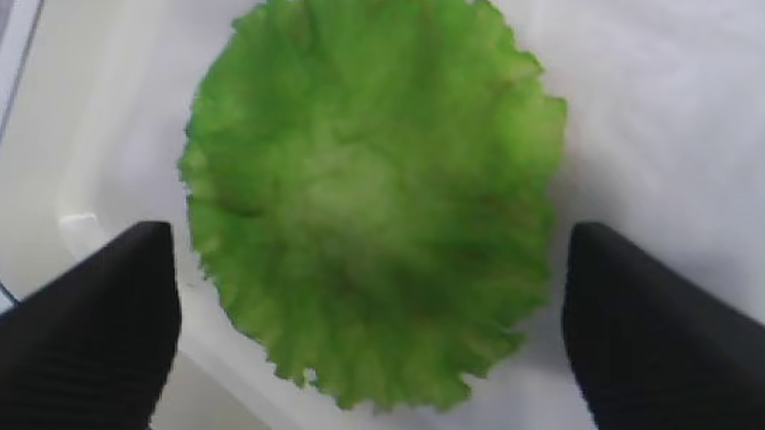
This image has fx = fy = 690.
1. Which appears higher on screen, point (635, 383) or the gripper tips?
the gripper tips
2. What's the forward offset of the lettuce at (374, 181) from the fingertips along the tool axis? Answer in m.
0.056
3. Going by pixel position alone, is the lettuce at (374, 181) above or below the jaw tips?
above
